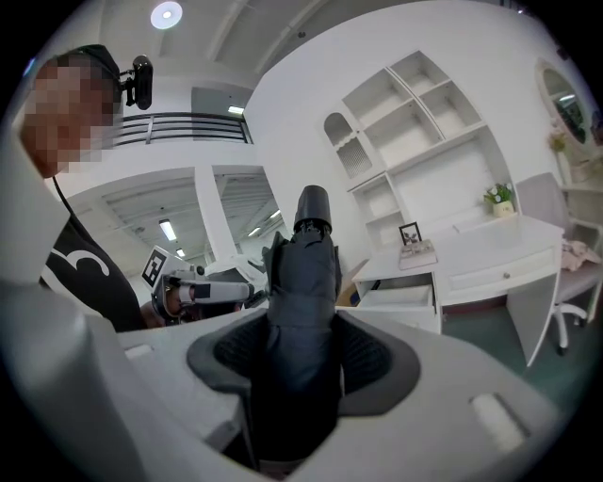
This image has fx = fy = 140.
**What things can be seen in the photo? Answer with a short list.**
Folded umbrella, desk, shelves, chair, mirror, potted plant, person

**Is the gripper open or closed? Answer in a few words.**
Closed around an object

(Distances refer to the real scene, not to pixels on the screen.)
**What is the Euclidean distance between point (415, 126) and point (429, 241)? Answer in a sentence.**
From point (415, 126) to point (429, 241) it is 0.85 m.

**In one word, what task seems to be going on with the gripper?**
Grasping

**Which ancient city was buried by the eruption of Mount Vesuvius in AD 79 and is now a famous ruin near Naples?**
The city was Pompeii.

